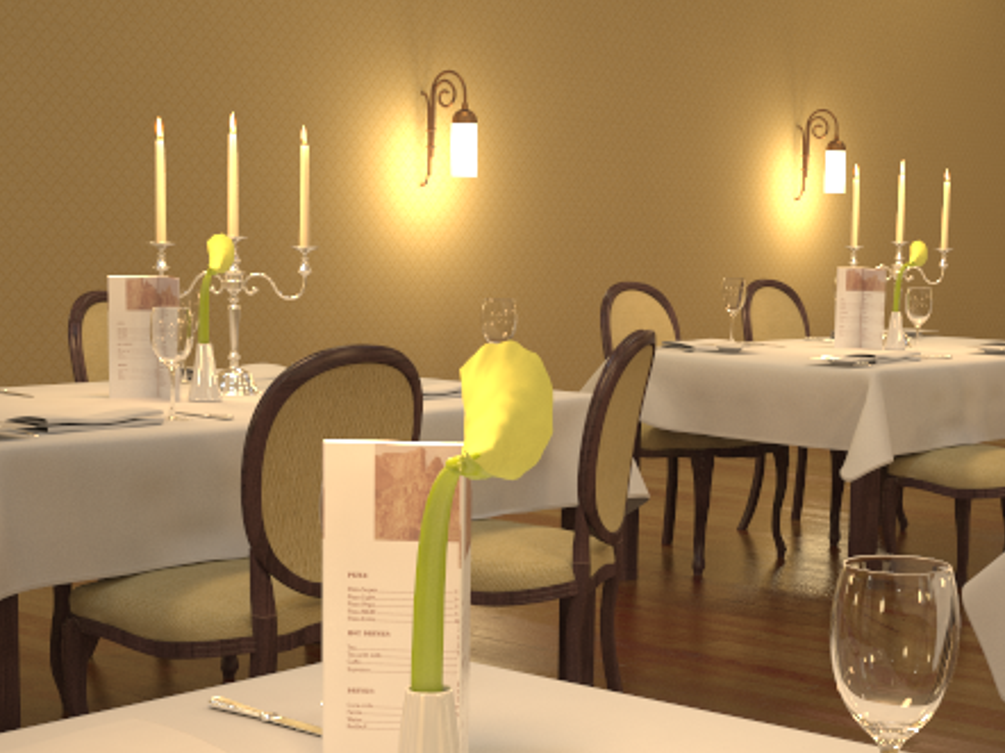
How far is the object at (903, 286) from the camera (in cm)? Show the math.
Edge pixels: (909, 243), (903, 343)
Actual size ≈ 34.2 cm
Size in the image = √((909 - 903)² + (343 - 243)²) = 100 px
Focal length ≈ 2020 px
Depth = focal length · actual size / size in the image = 2020 · 34.2 / 100 = 690.8 cm
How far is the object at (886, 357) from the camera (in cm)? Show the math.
Edge pixels: (838, 360), (923, 355)
Actual size ≈ 26.9 cm
Size in the image = √((923 - 838)² + (360 - 355)²) = 85 px
Depth = focal length · actual size / size in the image = 2020 · 26.9 / 85 = 639.3 cm
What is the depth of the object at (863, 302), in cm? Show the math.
Edge pixels: (862, 266), (858, 350)
Actual size ≈ 28.8 cm
Size in the image = √((862 - 858)² + (350 - 266)²) = 84 px
Depth = focal length · actual size / size in the image = 2020 · 28.8 / 84 = 692.6 cm
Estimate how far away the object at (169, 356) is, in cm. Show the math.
Edge pixels: (169, 305), (173, 419)
Actual size ≈ 23.4 cm
Size in the image = √((173 - 169)² + (419 - 305)²) = 114 px
Depth = focal length · actual size / size in the image = 2020 · 23.4 / 114 = 414.6 cm
